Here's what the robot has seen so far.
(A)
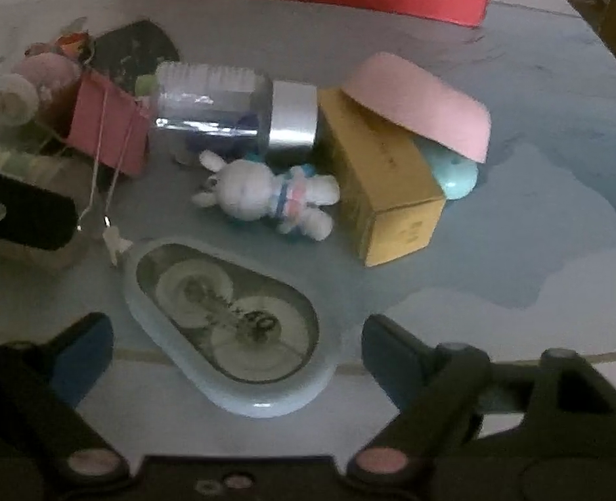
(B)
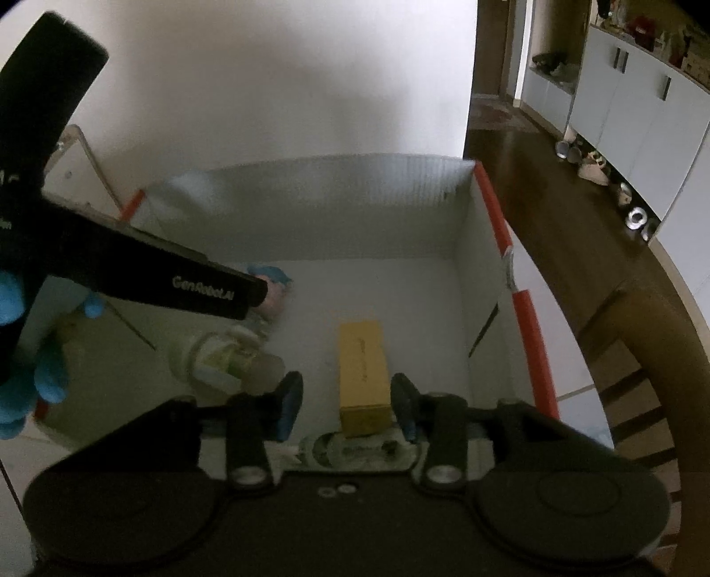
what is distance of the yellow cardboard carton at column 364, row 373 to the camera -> approx. 199 millimeters
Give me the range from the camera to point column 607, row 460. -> approx. 50 millimeters
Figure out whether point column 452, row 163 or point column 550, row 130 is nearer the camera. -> point column 452, row 163
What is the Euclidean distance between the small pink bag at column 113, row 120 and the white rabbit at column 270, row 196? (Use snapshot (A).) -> approx. 72 millimeters
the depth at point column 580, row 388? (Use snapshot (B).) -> approx. 217 millimeters
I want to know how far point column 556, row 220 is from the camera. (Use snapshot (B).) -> approx. 1388 millimeters
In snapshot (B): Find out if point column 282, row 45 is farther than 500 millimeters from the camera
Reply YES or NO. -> YES
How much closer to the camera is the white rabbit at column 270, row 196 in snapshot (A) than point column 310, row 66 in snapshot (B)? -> 574 millimeters
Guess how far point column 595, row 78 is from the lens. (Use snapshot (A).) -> approx. 286 millimeters
